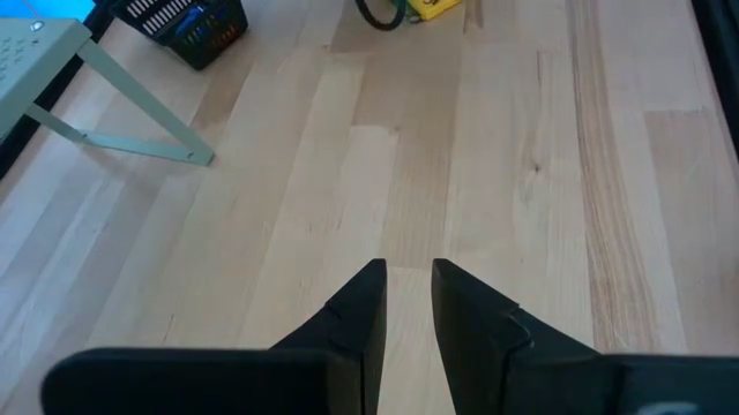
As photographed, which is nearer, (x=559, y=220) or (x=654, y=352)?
(x=654, y=352)

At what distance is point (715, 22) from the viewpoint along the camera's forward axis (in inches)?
11.73

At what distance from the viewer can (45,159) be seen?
438mm

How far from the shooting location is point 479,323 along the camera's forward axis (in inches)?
2.72

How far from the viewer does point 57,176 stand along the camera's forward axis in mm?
418

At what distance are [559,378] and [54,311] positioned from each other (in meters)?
0.424

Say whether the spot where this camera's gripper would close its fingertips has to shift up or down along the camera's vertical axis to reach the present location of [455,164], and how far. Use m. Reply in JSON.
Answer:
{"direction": "up", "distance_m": 0.057}

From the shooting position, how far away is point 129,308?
0.312 meters

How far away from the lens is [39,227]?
1.265ft

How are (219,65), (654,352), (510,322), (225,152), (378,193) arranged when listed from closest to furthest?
(510,322) < (654,352) < (378,193) < (225,152) < (219,65)

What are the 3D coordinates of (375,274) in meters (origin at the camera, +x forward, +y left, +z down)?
(0.092, -0.001, 0.016)

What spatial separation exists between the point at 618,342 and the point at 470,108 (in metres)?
0.204

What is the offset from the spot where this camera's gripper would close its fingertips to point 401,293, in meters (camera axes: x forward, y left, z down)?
(0.152, -0.010, 0.038)

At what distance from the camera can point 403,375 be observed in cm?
23.7

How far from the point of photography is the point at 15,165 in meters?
0.447

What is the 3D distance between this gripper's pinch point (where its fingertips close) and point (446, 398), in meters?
0.153

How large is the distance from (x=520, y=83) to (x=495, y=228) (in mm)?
140

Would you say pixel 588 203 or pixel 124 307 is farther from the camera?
pixel 124 307

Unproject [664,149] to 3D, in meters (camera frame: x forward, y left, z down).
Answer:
(0.264, -0.208, -0.044)

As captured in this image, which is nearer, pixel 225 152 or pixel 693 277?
pixel 693 277

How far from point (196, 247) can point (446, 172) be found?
0.222 metres

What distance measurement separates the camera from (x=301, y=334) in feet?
0.206

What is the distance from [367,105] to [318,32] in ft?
0.451

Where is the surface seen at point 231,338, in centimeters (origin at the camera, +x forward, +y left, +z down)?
(27.7, 10.5, 9.5)

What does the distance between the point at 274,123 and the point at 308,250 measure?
0.149m

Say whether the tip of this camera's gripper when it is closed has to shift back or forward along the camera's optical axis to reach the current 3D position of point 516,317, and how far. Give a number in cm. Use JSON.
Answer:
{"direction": "back", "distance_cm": 3.9}

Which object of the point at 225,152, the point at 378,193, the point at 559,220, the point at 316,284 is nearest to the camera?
the point at 559,220
